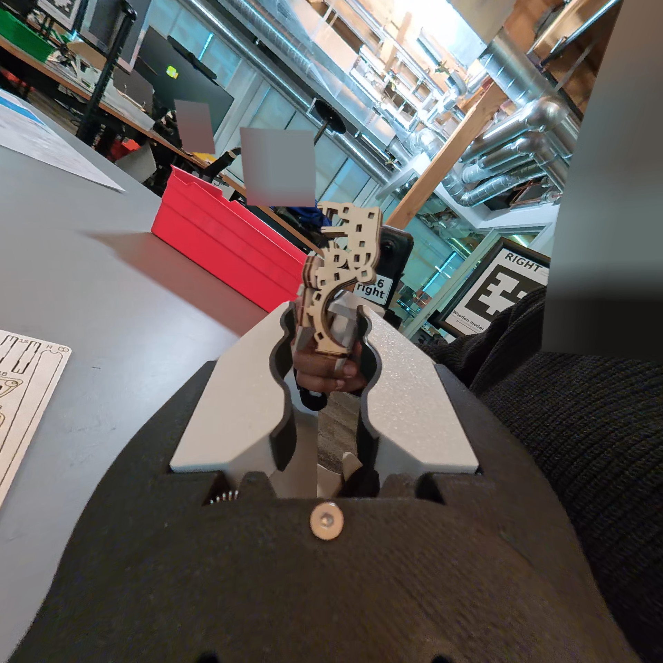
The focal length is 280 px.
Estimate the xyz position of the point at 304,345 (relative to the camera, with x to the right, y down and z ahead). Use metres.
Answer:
(-0.019, 0.010, 0.197)

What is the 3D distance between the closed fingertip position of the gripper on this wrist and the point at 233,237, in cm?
33.3

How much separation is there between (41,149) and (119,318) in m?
0.407

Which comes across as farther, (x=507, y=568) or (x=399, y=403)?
(x=399, y=403)

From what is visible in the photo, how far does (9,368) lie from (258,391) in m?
0.157

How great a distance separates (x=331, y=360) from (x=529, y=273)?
75.8cm

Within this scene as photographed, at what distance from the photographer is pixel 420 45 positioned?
2.251m

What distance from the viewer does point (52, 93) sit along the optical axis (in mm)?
1675

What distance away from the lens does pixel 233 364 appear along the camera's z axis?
9.2 centimetres

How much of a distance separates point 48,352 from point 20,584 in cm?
11.8

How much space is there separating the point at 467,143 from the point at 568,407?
3190 millimetres

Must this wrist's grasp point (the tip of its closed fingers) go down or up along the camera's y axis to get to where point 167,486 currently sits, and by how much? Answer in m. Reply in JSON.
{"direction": "down", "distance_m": 0.047}

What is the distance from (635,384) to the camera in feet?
0.591

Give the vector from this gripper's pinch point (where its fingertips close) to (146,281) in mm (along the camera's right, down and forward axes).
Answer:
(-202, -40, 151)

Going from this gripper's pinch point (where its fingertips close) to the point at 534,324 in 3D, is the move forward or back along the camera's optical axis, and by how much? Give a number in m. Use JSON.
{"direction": "forward", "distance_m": 0.117}

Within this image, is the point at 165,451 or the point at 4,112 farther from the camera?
the point at 4,112

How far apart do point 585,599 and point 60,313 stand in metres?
0.281

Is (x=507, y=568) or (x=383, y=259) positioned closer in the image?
(x=507, y=568)

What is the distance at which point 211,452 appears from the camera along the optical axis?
6.5 cm

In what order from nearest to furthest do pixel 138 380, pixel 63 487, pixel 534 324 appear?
pixel 63 487
pixel 138 380
pixel 534 324

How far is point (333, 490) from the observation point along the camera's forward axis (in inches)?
12.39

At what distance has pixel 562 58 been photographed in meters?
2.253

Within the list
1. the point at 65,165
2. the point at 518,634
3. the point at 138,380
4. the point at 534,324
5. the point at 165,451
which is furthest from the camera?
the point at 65,165

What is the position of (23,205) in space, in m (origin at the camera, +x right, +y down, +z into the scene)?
(-0.300, -0.123, 0.272)

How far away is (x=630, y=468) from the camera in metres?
0.153

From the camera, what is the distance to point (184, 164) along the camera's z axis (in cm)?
335.7

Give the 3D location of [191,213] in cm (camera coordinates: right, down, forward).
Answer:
(-20.7, -17.4, 41.0)
